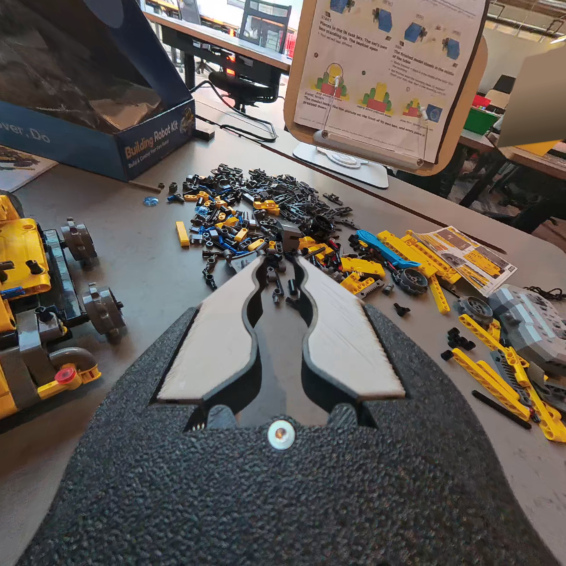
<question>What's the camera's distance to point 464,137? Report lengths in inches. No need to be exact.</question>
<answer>51 inches</answer>
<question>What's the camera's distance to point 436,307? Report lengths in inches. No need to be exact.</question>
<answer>11 inches</answer>
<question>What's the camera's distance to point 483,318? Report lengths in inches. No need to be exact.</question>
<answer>11 inches</answer>
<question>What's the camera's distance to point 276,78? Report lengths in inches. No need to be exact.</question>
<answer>70 inches</answer>
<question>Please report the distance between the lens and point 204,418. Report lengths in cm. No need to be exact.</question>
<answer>6 centimetres</answer>
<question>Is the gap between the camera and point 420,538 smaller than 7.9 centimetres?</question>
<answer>yes</answer>
